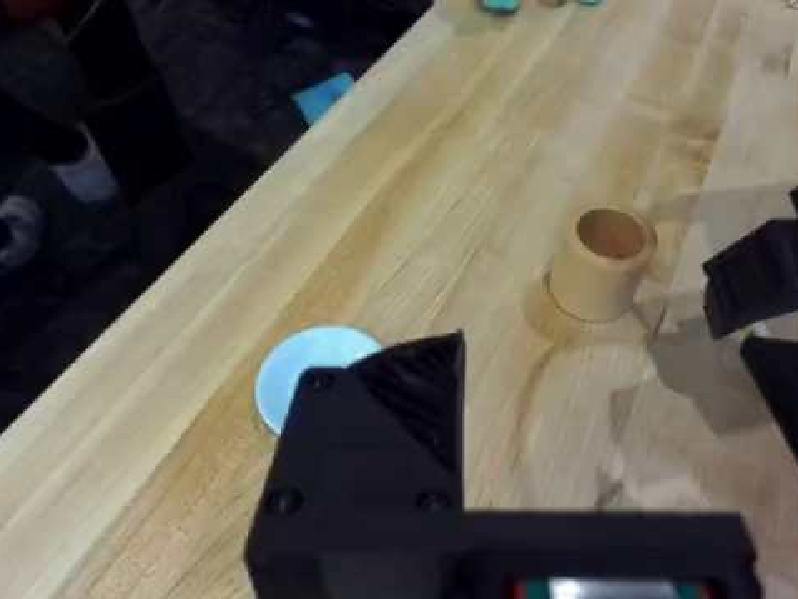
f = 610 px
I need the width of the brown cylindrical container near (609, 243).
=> My estimate is 5.3 centimetres.
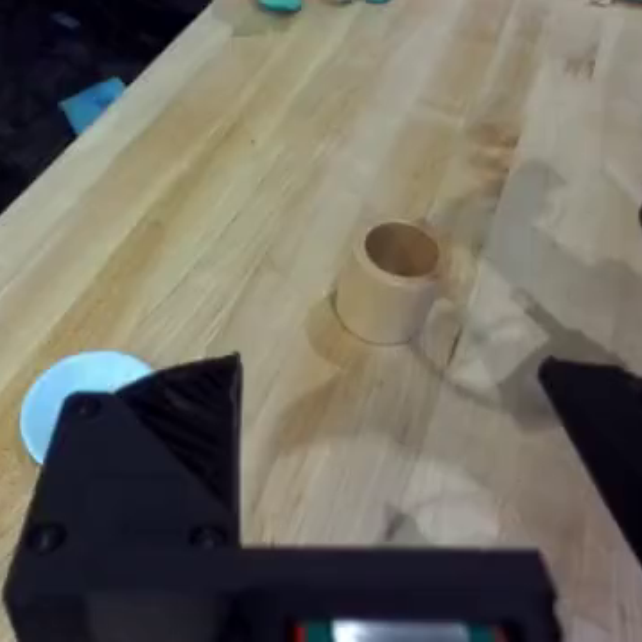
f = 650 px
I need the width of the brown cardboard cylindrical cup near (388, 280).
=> My estimate is 5.3 centimetres.
